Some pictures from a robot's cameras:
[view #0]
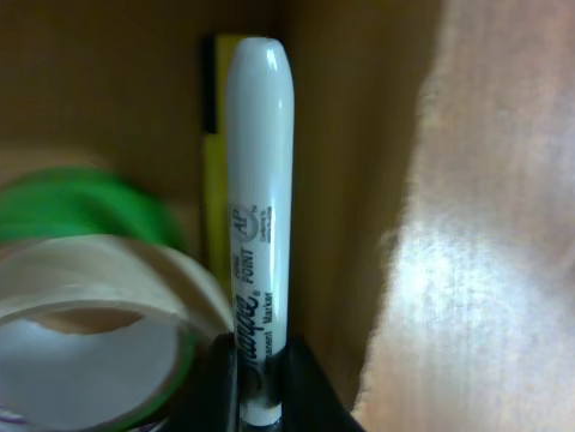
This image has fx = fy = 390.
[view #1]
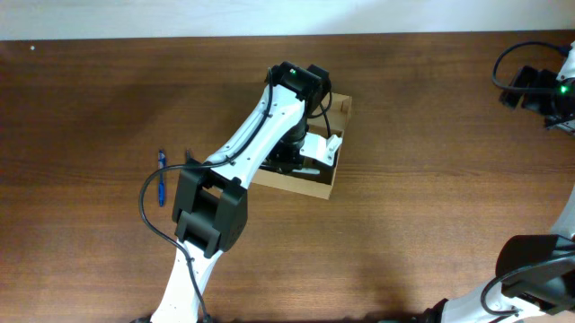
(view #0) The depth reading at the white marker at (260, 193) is 0.067 m.
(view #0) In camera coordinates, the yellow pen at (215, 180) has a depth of 0.160 m.
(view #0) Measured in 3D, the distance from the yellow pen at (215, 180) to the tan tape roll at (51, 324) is 0.096 m.
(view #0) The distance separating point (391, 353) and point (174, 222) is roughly 0.155 m.
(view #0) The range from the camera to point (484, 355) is 0.262 m.
